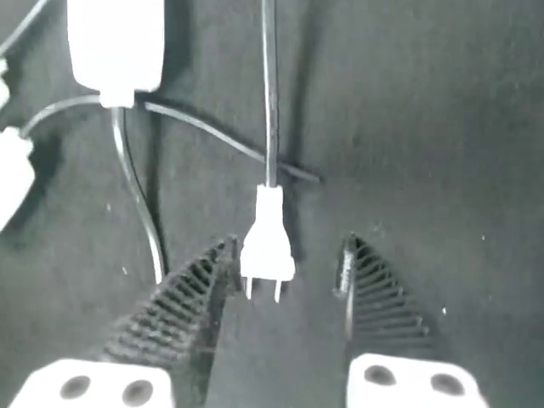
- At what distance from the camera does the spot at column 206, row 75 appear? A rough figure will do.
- approximately 0.15 metres
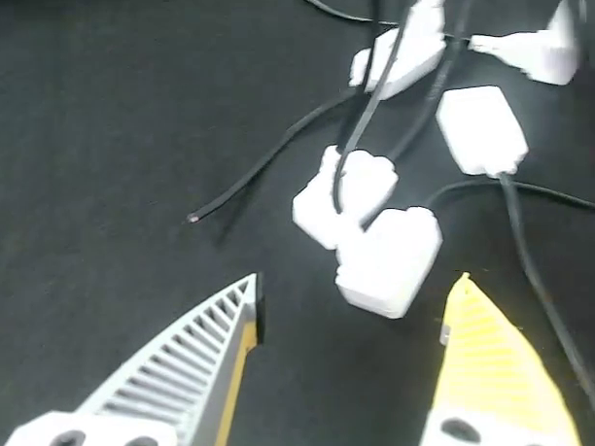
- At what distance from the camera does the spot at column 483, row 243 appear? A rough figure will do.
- approximately 0.22 metres
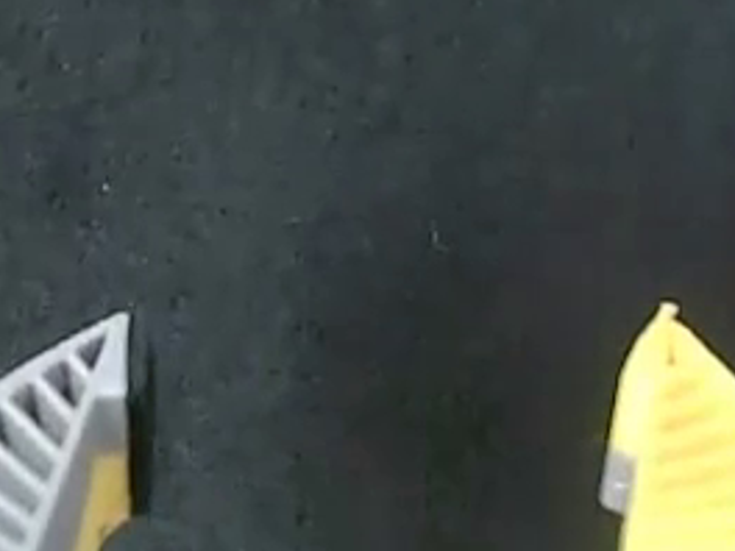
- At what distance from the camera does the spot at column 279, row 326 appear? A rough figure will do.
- approximately 0.16 metres
